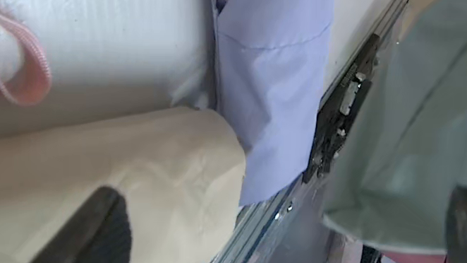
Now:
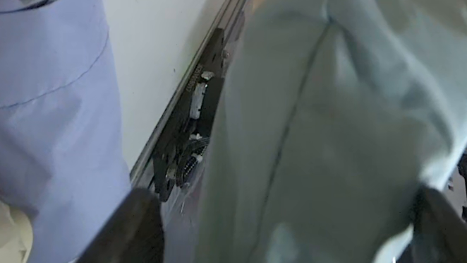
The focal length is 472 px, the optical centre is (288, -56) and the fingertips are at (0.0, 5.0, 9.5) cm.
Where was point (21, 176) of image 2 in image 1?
[247, 113]
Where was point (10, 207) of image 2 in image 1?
[236, 136]
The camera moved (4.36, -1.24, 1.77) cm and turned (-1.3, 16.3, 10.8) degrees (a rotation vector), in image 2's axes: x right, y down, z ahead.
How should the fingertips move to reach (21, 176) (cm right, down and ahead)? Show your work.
Same point in image 1: (247, 113)
Lens distortion: small
With the camera's turn undone = (247, 113) rotated by (1.3, -16.3, -10.8) degrees = (140, 128)
Parallax in x = 140 − 21 = 119 px
Pixels from centre = 140 − 288 = -148 px
Depth = (focal length × move right − pixels from centre × move ahead) ÷ parallax = (472 × 4.36 − (-148) × 1.77) ÷ 119 = (2057.92 − (-261.96)) ÷ 119 = 2319.88 ÷ 119 = 19.5 cm
Right of the camera ≈ -11.0 cm
Down from the camera ≈ 9.0 cm
Offset = (right, down, depth) − fingertips = (-11.0, 9.0, 19.5) − (0.0, 5.0, 9.5) = (-11.0, 4.0, 10.0) cm
Is that point where the fingertips would close? no
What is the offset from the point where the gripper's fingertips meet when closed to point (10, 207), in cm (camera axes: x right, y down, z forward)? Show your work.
Same point in image 1: (236, 136)
Lens distortion: small
With the camera's turn undone = (236, 136) rotated by (1.3, -16.3, -10.8) degrees = (133, 155)
Parallax in x = 133 − 10 = 123 px
Pixels from centre = 133 − 288 = -155 px
Depth = (focal length × move right − pixels from centre × move ahead) ÷ parallax = (472 × 4.36 − (-155) × 1.77) ÷ 123 = (2057.92 − (-274.35)) ÷ 123 = 2332.27 ÷ 123 = 19.0 cm
Right of the camera ≈ -11.3 cm
Down from the camera ≈ 10.0 cm
Offset = (right, down, depth) − fingertips = (-11.3, 10.0, 19.0) − (0.0, 5.0, 9.5) = (-11.3, 5.0, 9.5) cm
Is that point where the fingertips would close? no
